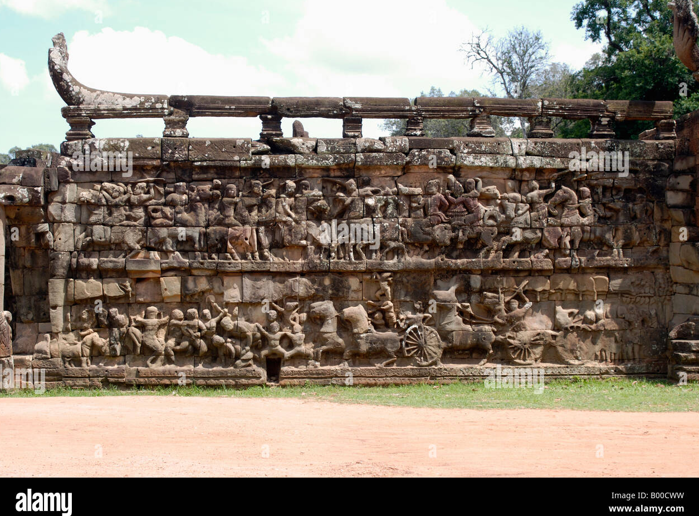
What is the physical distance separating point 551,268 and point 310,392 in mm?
4639

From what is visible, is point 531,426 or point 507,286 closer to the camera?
point 531,426

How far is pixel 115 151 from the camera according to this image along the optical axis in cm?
1125

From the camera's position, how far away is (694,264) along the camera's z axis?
11.4 m

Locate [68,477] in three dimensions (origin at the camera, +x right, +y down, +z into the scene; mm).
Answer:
(-2574, 2013, 6146)

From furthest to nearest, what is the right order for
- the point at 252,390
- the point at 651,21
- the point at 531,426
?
the point at 651,21
the point at 252,390
the point at 531,426

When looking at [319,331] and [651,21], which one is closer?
[319,331]

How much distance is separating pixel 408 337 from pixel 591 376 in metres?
3.28

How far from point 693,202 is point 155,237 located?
9242 mm

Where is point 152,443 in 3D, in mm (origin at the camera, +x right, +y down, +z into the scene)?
(-2215, 2089, 7567)

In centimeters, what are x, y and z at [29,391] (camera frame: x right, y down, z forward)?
(-522, 218, 1096)

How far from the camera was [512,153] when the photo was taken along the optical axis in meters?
11.6

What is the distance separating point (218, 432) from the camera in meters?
8.09

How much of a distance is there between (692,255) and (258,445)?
8.14 meters

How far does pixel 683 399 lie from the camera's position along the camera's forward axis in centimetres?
994

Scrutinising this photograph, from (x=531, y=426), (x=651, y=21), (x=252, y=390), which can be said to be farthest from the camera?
(x=651, y=21)

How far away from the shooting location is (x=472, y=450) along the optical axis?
7289 mm

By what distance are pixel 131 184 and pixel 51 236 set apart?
1.57 m

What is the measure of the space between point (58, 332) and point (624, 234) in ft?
32.3

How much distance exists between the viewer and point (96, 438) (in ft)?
25.5

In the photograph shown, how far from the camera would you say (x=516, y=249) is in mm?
11671

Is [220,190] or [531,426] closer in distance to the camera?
[531,426]

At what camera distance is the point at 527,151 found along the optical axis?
38.2 ft
